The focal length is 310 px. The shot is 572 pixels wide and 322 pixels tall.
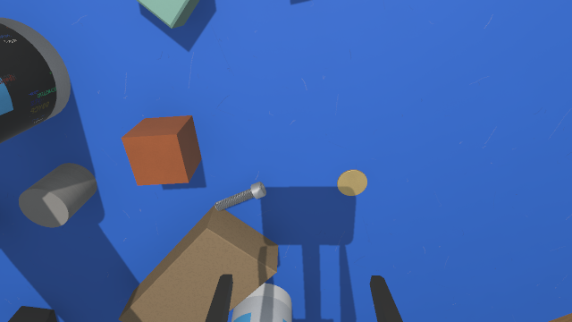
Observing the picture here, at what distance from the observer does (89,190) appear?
0.251 m

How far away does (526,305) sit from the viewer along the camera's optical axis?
1.056 ft

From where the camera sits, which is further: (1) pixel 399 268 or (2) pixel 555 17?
(1) pixel 399 268

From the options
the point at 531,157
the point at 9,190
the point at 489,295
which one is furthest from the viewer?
the point at 489,295

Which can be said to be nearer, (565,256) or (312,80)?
(312,80)

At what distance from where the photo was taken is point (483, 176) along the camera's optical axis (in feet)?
0.827

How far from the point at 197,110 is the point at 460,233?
0.810ft

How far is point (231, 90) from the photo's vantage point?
0.222 m

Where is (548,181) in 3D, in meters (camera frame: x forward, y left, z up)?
(0.253, -0.212, -0.016)

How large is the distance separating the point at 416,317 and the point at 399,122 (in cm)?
22.5

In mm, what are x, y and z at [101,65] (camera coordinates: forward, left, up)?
(215, 127, 65)

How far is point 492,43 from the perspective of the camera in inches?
8.09

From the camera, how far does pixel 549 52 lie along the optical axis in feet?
0.681

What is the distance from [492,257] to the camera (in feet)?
0.958

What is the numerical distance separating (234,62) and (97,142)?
12.6cm

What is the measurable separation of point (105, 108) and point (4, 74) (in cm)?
6.3

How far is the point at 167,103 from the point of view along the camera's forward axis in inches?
8.94
